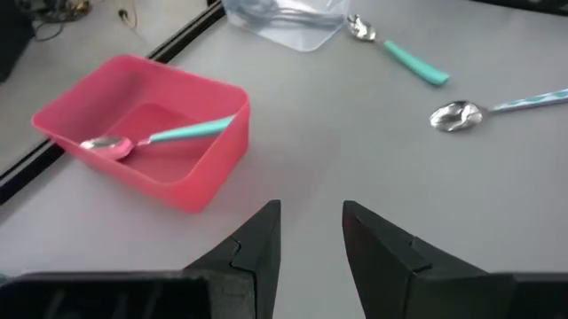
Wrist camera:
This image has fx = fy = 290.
If the teal-and-white patterned handle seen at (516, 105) must end up exactly halfway across the photo, which way does it travel, right or left?
left
Gripper's trailing side when heading for the teal-and-white patterned handle, camera view: right or left?
left
